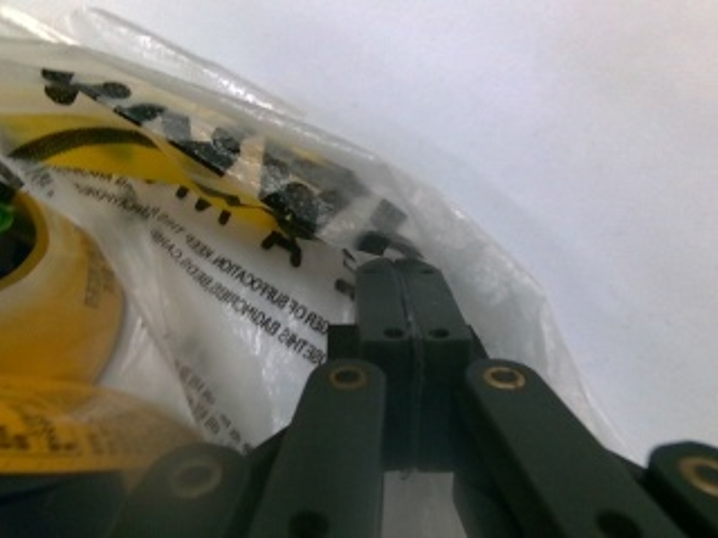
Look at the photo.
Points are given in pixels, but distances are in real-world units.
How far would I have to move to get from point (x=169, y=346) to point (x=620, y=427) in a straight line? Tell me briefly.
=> Going straight from point (x=169, y=346) to point (x=620, y=427) covers 9.4 centimeters.
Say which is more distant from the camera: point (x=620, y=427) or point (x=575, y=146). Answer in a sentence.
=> In this photo, of point (x=620, y=427) and point (x=575, y=146), the more distant one is point (x=575, y=146).
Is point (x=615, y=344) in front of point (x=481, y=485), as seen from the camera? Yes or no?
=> No.
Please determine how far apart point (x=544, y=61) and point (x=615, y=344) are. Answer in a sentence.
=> Taking depth into account, point (x=544, y=61) and point (x=615, y=344) are 8.1 centimeters apart.
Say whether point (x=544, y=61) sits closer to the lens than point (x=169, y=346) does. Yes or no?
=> No.
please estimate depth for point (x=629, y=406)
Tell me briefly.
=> The camera is separated from point (x=629, y=406) by 9.8 centimeters.
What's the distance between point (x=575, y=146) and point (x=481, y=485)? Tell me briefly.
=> The estimated distance from point (x=481, y=485) to point (x=575, y=146) is 9.2 centimeters.
